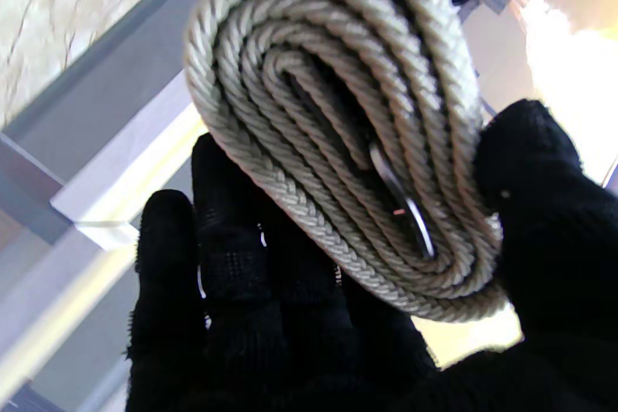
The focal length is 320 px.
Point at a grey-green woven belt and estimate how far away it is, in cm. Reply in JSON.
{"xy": [390, 47], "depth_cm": 6.8}
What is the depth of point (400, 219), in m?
0.090
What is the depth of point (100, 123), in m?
0.339
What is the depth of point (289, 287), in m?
0.094
